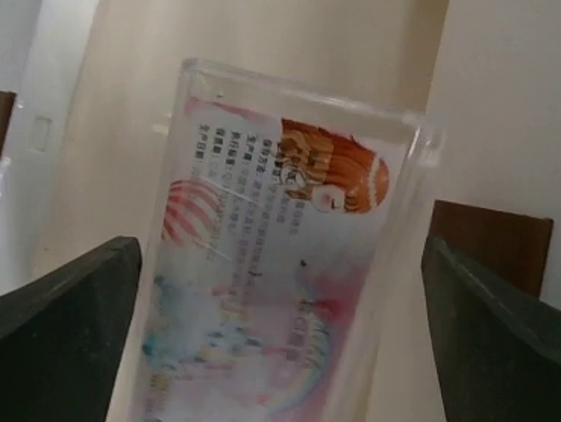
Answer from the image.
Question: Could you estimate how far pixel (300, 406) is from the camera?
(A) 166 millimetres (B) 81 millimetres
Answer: A

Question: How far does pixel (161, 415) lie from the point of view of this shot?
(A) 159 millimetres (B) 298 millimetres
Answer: A

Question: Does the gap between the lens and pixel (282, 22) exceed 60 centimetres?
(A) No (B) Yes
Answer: A

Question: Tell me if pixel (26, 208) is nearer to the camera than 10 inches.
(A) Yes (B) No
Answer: A

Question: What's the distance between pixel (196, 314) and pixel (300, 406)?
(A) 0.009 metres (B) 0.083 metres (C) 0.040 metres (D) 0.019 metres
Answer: C

